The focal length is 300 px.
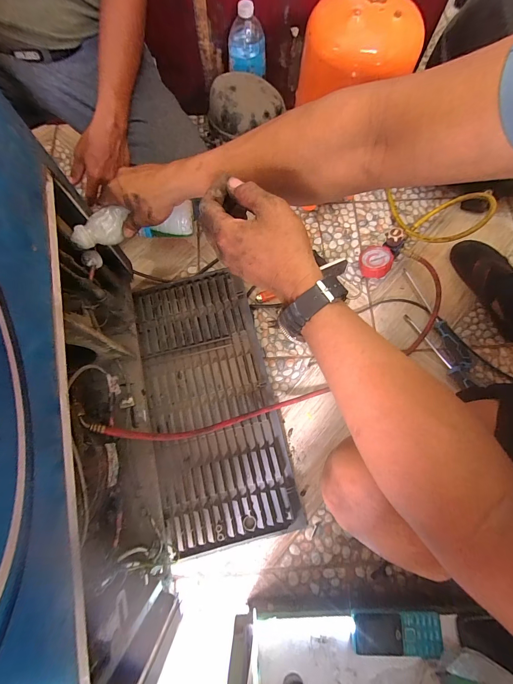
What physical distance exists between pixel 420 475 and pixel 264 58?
34.29 inches

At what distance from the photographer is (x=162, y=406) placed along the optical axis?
0.61 metres

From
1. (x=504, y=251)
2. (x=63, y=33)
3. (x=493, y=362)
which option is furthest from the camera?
(x=504, y=251)

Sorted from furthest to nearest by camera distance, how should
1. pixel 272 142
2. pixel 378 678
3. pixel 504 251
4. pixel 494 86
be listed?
pixel 504 251 > pixel 378 678 > pixel 272 142 > pixel 494 86

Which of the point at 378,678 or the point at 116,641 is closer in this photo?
the point at 116,641

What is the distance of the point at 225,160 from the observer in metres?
0.34

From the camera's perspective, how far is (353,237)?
0.74 metres

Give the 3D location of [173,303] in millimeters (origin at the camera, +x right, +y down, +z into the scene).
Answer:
(-186, -85, 667)

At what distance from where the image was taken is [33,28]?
0.44 m

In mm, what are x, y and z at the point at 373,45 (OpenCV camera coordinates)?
(174, -441, 445)

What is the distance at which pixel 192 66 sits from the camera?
2.376 ft

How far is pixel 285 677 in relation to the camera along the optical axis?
16.46 inches

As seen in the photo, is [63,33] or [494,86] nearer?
[494,86]

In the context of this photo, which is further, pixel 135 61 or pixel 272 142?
pixel 135 61

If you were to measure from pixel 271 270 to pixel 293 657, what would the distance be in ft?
1.77

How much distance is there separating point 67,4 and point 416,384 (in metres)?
0.70

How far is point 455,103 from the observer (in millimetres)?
221

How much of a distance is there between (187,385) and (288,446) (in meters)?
0.24

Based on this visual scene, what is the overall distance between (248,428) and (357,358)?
16.03 inches

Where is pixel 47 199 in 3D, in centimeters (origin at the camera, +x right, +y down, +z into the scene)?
(-23.9, -16.3, 34.1)

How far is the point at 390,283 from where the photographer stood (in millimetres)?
705

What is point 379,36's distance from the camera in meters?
0.44

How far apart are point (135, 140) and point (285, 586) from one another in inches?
33.10
